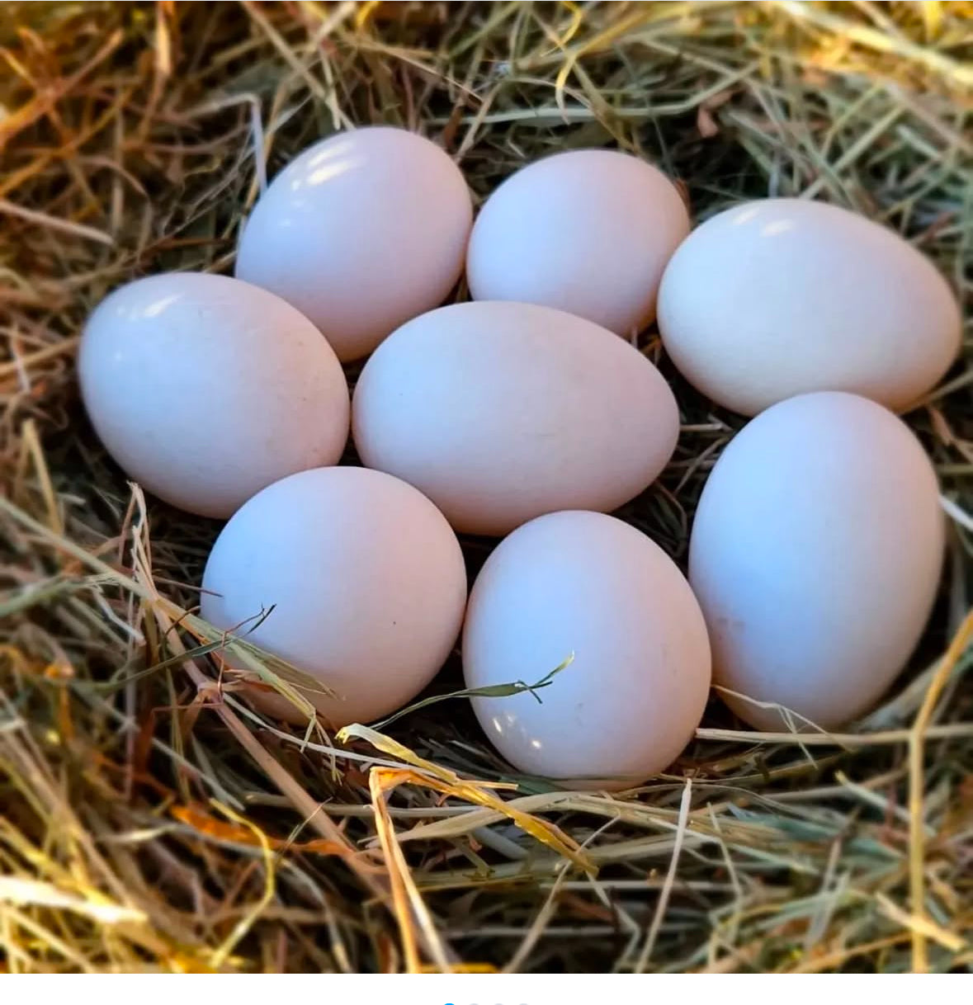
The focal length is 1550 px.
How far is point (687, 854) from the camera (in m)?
0.256
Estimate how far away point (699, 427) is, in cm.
31.4
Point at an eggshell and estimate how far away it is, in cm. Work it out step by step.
Pixel: (816, 558)
Opposite edges: (789, 727), (840, 395)
Apparent span = √((840 - 789)² + (727 - 395)²) = 336 px
True span ≈ 6.0 cm
Distance = focal length × true span / apparent span = 1550 × 6.0 / 336 = 27.7 cm
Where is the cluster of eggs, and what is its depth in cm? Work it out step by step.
Pixel: (544, 447)
Opposite edges: (79, 369), (936, 514)
Apparent span = √((936 - 79)² + (514 - 369)²) = 869 px
True span ≈ 16.1 cm
Distance = focal length × true span / apparent span = 1550 × 16.1 / 869 = 28.7 cm
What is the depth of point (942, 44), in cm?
31.1
